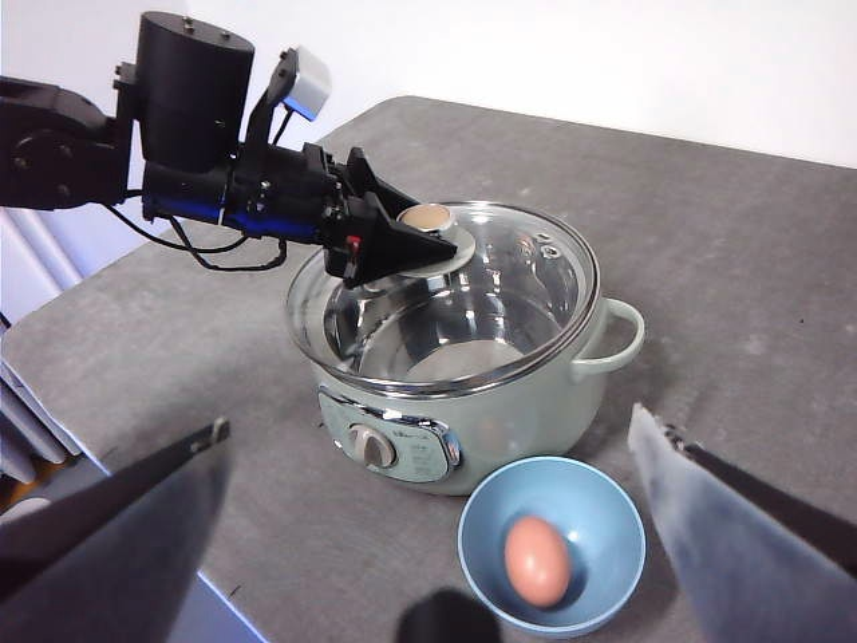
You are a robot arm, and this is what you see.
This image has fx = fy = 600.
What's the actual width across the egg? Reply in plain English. I'd estimate 4.4 centimetres.
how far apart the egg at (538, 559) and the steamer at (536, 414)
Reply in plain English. The distance is about 9.4 centimetres.
